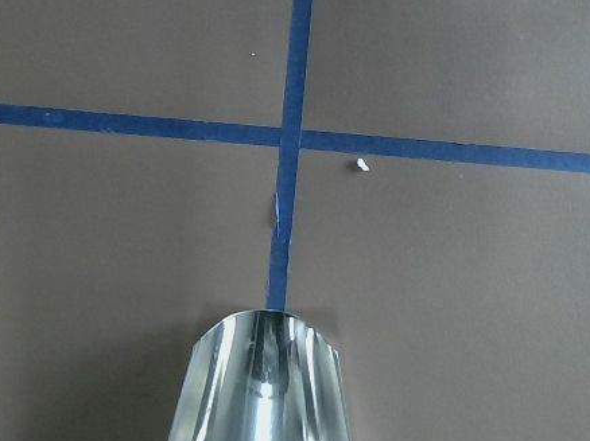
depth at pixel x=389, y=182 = 0.320 m
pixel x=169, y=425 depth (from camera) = 0.327 m
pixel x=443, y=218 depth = 0.321 m
